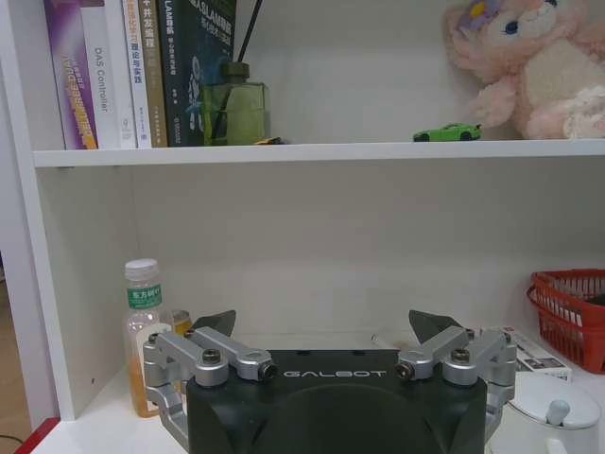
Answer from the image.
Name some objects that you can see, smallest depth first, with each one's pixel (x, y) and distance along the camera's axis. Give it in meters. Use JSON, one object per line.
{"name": "book", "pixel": [93, 14], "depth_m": 0.441}
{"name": "book", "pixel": [116, 33], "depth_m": 0.441}
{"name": "book", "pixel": [63, 18], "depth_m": 0.443}
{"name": "book", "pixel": [155, 93], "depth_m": 0.454}
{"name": "book", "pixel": [143, 104], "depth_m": 0.457}
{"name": "green toy car", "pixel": [451, 132], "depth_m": 0.462}
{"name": "small glass jar", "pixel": [146, 316], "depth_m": 0.473}
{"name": "book", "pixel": [198, 36], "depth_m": 0.496}
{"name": "green glass bottle", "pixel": [235, 112], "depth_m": 0.517}
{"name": "pink plush toy", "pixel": [543, 69], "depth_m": 0.532}
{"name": "red plastic basket", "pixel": [574, 326], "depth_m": 0.561}
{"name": "white box", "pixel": [530, 357], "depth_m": 0.570}

